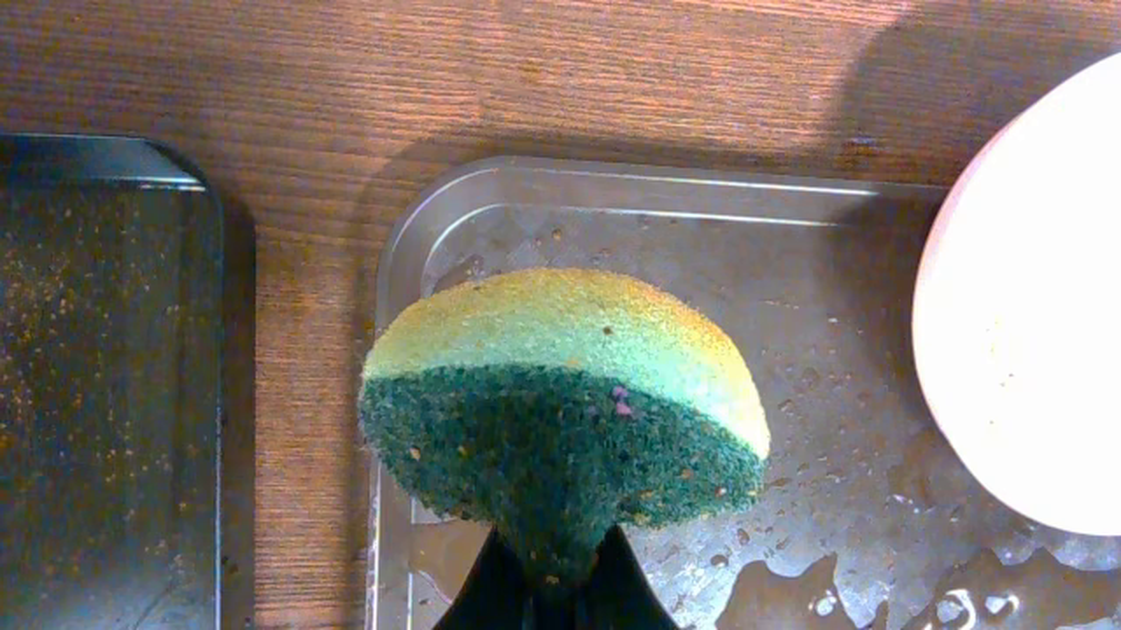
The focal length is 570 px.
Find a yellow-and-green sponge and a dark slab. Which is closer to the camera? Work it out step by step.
Yellow-and-green sponge: at (561, 412), depth ~ 7.2 cm
Dark slab: at (105, 349), depth ~ 20.6 cm
Comparison: 7.2 < 20.6
Answer: yellow-and-green sponge
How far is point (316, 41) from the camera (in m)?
0.21
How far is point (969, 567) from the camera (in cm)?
24.3
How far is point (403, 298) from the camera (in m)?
0.22
